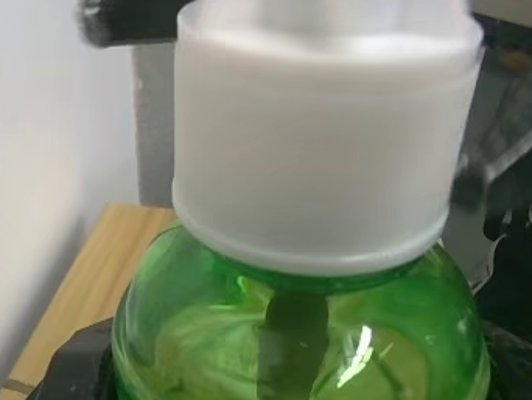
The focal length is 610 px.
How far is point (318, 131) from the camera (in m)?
0.051
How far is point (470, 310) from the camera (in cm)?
6.7
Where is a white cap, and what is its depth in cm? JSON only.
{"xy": [330, 39], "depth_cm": 5.0}
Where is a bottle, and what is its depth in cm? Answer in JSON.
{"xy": [313, 73], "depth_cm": 5.0}
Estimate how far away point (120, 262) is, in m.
0.495
